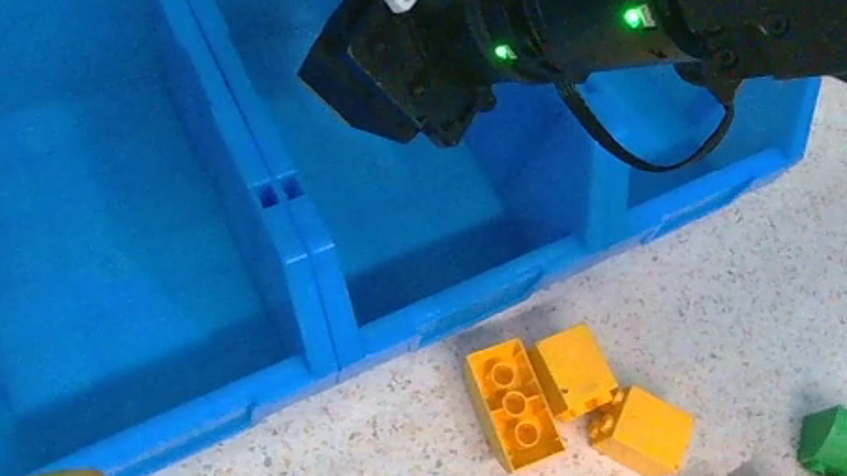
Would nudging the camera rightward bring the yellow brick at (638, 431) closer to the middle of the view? yes
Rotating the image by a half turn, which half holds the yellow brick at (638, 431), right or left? left
